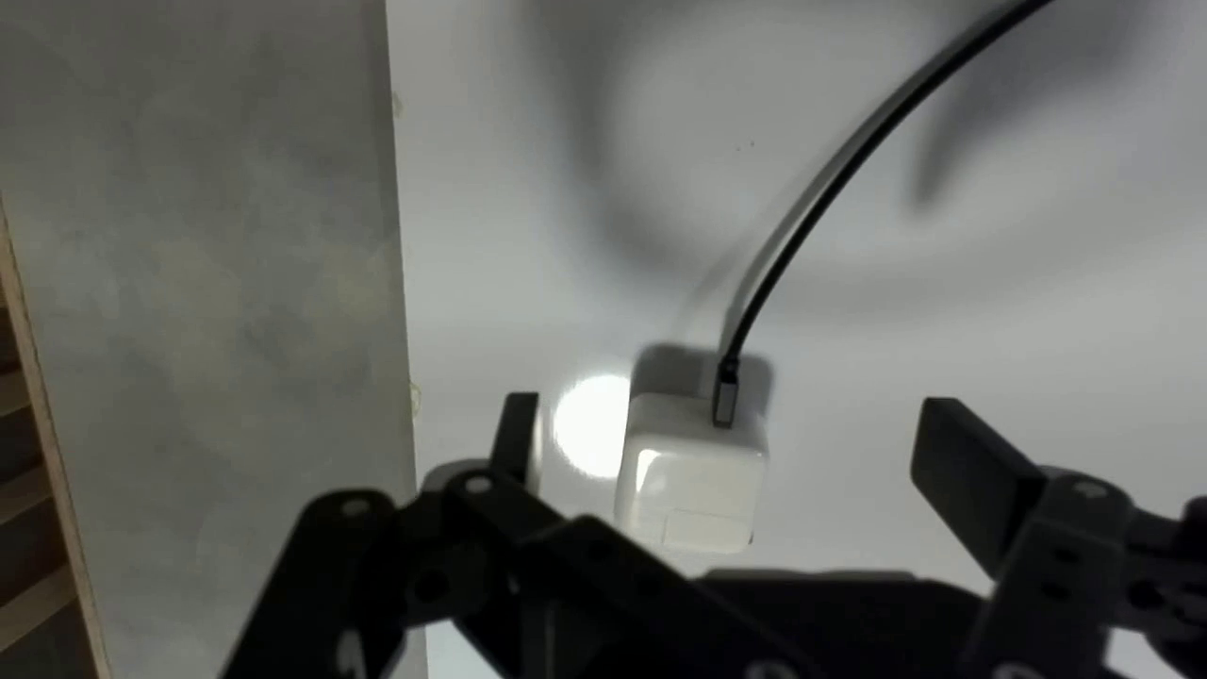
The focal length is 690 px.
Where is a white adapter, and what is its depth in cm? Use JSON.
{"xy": [693, 465], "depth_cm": 20.8}
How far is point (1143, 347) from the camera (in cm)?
21.1
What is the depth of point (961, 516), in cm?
14.1
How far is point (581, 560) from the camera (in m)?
0.089
